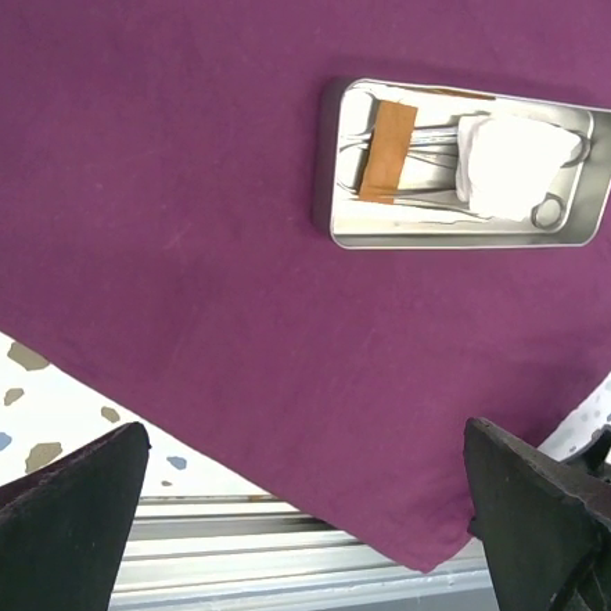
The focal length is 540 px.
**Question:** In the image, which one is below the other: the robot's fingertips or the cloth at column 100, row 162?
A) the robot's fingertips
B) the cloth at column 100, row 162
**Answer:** A

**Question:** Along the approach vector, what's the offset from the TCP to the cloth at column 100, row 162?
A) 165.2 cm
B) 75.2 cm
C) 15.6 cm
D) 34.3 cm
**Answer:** C

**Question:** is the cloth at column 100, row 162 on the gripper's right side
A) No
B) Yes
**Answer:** A

